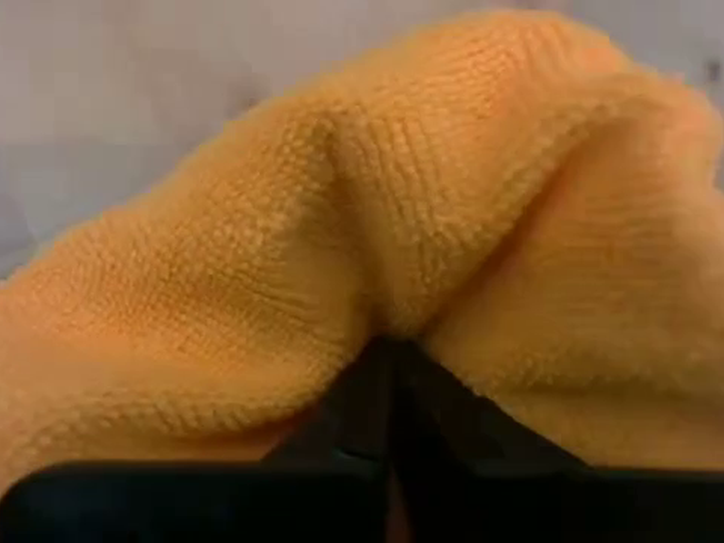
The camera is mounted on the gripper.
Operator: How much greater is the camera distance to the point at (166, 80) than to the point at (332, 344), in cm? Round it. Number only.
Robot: 4
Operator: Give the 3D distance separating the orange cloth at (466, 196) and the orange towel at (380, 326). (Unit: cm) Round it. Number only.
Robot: 3
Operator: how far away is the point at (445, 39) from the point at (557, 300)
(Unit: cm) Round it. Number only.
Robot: 5
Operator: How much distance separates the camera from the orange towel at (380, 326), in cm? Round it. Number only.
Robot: 10
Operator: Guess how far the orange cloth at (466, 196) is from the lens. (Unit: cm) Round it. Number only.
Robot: 9
